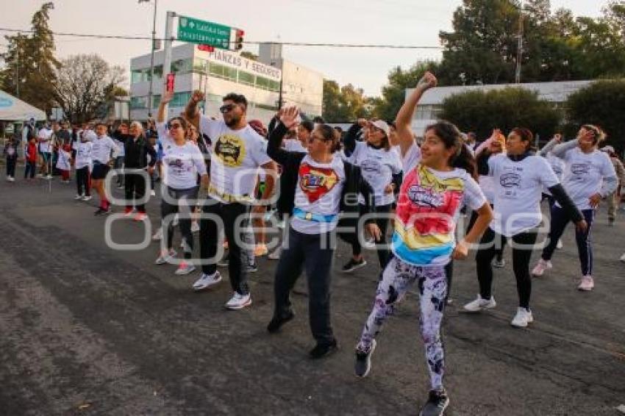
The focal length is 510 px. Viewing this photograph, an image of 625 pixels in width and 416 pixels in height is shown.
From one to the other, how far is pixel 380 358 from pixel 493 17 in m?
68.7

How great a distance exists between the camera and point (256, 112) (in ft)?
215

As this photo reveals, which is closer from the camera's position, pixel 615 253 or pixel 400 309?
pixel 400 309

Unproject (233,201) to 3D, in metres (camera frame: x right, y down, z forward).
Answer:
(-0.84, -0.07, 5.36)

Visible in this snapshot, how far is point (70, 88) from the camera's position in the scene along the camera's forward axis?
55812 mm

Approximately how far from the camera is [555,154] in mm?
6980

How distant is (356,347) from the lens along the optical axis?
4.20 meters

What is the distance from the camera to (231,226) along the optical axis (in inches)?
211

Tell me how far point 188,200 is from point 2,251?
2.91m

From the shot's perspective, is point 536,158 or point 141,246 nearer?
point 536,158

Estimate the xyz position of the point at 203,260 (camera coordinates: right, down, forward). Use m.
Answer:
(-1.28, 0.61, 5.91)

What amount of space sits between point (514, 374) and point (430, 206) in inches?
67.6

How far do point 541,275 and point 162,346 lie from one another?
5688 millimetres

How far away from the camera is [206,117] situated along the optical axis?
219 inches

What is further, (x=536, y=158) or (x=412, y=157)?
(x=536, y=158)

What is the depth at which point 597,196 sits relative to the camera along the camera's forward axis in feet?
22.8

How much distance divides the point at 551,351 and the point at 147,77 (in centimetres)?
6962

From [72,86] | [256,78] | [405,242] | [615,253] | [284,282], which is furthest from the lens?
[256,78]

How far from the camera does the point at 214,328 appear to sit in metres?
4.79

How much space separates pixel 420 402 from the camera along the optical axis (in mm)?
3592

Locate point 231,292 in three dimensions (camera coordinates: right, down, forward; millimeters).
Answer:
(-957, 992, 5965)

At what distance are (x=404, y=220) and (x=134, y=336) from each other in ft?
8.62

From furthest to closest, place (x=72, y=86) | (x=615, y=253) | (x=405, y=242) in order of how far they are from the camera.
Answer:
(x=72, y=86) → (x=615, y=253) → (x=405, y=242)
